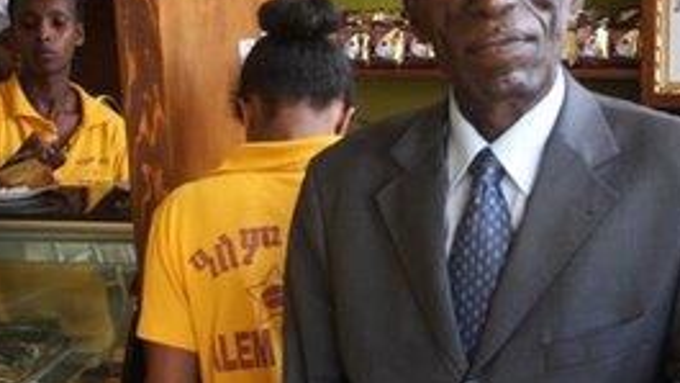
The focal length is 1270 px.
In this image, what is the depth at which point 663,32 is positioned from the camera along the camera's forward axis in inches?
143

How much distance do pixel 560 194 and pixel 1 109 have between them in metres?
2.03

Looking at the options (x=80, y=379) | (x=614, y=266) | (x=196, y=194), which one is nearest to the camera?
(x=614, y=266)

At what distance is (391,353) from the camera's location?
1.28 metres

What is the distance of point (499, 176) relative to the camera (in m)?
1.30

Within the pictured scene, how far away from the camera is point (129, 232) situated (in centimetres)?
198

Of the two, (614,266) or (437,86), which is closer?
(614,266)

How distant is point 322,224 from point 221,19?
81cm

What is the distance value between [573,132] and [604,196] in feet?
0.28

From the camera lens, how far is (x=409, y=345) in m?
1.27

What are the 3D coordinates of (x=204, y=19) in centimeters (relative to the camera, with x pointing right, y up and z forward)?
(-21, 27, 203)

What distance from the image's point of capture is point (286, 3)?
6.35 ft

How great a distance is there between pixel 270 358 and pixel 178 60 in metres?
0.47

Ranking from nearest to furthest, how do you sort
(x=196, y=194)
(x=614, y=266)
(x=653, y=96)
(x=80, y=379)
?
(x=614, y=266)
(x=196, y=194)
(x=80, y=379)
(x=653, y=96)

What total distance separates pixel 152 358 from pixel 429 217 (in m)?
0.66

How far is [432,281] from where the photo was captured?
126cm

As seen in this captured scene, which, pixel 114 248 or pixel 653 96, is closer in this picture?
pixel 114 248

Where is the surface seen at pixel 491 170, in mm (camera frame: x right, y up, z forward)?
(156, 21, 1302)

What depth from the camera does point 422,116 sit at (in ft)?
4.58

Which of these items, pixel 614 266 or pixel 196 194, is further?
pixel 196 194

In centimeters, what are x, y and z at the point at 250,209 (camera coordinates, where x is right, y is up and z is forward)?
(-12, -3, 179)

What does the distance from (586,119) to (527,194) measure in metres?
0.10

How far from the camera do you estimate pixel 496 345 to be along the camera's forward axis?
1.21 meters
